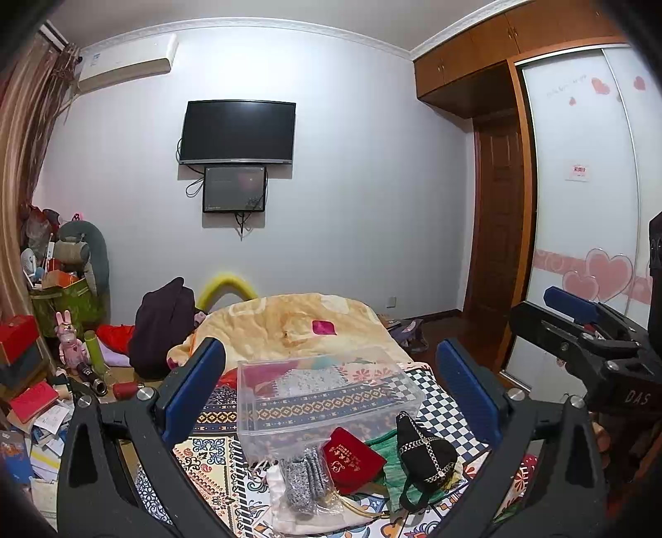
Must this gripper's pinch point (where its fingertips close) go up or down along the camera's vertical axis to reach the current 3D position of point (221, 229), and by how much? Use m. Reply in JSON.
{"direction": "up", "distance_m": 0.277}

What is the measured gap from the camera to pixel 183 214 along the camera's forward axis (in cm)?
140.9

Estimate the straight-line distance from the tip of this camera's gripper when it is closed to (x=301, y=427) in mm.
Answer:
208

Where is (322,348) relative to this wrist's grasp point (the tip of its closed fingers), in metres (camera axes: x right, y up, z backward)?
(-0.026, -0.212, -0.619)

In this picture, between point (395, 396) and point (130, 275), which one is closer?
point (395, 396)

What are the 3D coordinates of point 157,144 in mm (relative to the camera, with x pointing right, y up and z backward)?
(-1138, 803, -1234)

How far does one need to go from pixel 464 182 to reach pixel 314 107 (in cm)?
157.8

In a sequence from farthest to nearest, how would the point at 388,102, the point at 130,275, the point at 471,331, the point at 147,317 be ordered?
1. the point at 471,331
2. the point at 388,102
3. the point at 130,275
4. the point at 147,317

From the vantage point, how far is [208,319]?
89.6 centimetres

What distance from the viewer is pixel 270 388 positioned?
40.7cm

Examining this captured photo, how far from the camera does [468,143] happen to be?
2079mm

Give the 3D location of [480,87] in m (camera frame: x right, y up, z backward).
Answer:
(1.149, 1.382, -1.332)

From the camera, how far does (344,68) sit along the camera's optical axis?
154.1 centimetres

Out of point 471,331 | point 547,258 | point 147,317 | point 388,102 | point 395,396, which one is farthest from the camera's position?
point 471,331

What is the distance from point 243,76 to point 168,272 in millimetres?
1445

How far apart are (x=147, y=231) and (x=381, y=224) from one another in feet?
5.516

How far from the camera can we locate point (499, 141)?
68.47 inches

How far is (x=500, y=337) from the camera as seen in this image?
6.064 feet

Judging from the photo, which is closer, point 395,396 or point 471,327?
point 395,396

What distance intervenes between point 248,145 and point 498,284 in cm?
225.9

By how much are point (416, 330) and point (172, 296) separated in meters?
1.499

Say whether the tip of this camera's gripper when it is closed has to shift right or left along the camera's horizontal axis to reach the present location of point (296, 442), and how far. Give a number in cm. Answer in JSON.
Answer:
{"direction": "left", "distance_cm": 4.4}

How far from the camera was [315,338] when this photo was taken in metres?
0.817

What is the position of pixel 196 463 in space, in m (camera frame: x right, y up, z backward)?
(-0.186, -0.271, -0.235)

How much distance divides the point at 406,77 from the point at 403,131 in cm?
59.0

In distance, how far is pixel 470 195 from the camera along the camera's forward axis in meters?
2.172

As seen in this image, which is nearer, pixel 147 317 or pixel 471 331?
pixel 147 317
